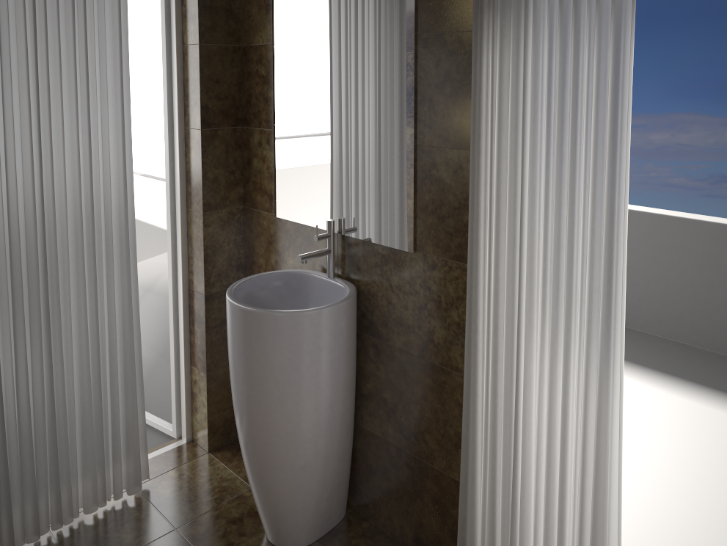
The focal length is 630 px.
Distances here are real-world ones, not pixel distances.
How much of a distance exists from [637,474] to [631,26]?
2.12m

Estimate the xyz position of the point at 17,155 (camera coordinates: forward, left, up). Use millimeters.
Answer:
(2125, 1182, 394)

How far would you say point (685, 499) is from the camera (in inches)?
110

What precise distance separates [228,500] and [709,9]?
605 inches

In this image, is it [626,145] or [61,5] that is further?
[61,5]

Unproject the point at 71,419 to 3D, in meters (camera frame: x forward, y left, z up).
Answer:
(2.49, 1.07, -0.52)

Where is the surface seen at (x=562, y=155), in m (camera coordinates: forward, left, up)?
(1.65, -0.52, 0.30)

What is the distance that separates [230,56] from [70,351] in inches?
51.2

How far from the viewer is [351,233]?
92.3 inches

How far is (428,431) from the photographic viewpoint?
228cm

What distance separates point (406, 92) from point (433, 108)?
0.12m

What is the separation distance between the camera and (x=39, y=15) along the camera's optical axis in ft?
6.63

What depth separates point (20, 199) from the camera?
2.17 meters

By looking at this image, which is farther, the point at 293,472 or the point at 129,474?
the point at 129,474

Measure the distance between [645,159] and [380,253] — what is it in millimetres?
14547

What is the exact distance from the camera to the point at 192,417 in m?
3.09

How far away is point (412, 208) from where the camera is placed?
2.10 m

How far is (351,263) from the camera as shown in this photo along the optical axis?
2392 millimetres

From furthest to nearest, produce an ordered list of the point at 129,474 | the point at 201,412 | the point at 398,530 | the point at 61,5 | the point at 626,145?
the point at 201,412, the point at 129,474, the point at 398,530, the point at 61,5, the point at 626,145

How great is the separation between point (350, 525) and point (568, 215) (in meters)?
1.52

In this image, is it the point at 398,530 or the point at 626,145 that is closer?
the point at 626,145

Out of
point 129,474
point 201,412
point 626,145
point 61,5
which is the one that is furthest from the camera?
point 201,412

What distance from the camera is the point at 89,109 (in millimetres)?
2224
